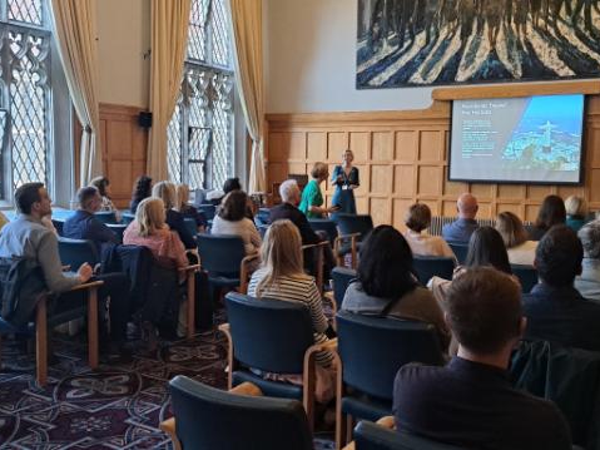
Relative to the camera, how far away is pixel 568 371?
204 cm

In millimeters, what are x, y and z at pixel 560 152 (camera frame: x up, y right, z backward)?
(1066, 3826, -9422)

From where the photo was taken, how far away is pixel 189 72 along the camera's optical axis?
10.6 meters

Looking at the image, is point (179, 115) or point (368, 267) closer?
point (368, 267)

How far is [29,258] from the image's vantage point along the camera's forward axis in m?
3.75

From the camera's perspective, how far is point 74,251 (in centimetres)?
470

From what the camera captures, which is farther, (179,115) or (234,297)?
(179,115)

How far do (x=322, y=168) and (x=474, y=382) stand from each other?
21.5ft

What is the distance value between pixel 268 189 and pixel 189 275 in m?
7.34

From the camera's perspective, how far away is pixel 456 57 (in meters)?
10.2

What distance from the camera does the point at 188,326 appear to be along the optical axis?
16.7 feet

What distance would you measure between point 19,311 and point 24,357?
3.03 ft

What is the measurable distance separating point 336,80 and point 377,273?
9227 millimetres

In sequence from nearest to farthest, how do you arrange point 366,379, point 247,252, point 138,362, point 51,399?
point 366,379 < point 51,399 < point 138,362 < point 247,252

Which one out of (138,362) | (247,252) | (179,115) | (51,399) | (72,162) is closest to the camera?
(51,399)

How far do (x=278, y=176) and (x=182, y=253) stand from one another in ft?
24.7

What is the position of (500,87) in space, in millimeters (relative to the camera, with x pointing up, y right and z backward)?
(2086, 3036, -9719)

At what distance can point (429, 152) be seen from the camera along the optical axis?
1059cm

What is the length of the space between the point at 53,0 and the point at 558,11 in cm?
700

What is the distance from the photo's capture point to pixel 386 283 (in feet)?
8.77

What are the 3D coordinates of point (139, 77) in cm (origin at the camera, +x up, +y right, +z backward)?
(221, -239, -959)

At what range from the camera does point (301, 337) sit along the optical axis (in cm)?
275

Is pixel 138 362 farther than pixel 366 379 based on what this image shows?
Yes
